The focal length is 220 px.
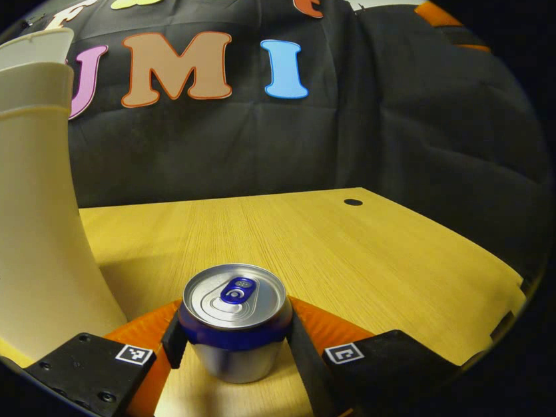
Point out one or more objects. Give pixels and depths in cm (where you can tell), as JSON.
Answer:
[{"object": "pop can", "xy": [236, 323], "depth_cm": 8.6}, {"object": "white garbage bin", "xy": [5, 226]}, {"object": "wooden desktop", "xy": [358, 260], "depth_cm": 31.9}]

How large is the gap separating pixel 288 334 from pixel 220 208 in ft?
1.53

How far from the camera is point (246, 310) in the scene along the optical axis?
94 millimetres

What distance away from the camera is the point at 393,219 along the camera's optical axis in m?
0.48

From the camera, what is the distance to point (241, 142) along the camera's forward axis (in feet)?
2.02

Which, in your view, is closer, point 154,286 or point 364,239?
point 154,286

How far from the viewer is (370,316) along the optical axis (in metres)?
0.20

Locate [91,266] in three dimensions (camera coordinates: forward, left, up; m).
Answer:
(0.113, 0.145, -0.056)

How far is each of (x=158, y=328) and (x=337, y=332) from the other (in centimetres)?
9.5

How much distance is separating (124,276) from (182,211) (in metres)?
0.29

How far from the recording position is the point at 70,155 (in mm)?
389

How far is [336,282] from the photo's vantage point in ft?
0.87

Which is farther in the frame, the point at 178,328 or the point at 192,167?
the point at 192,167

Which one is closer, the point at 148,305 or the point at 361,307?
the point at 148,305

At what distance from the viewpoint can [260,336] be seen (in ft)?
0.29

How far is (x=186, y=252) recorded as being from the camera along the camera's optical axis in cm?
32.1

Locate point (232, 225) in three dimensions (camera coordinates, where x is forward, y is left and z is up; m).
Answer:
(0.437, 0.096, -0.041)

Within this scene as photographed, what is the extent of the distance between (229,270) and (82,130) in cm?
67.9
